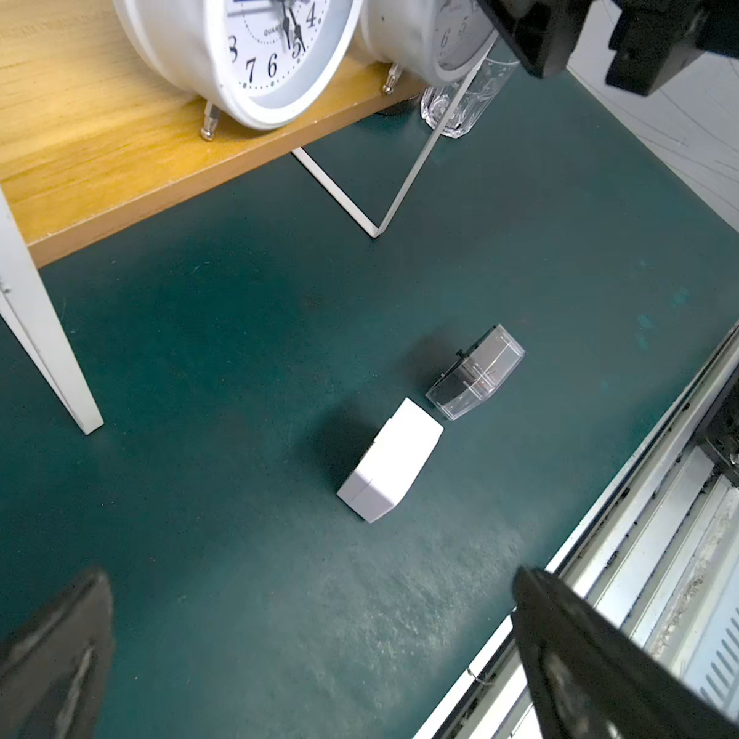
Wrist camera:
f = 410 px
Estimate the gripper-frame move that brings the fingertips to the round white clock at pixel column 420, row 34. Right by 1.8 inches, then up by 5.0 inches, then forward by 6.7 inches.
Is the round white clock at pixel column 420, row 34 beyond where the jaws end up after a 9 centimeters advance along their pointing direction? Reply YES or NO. YES.
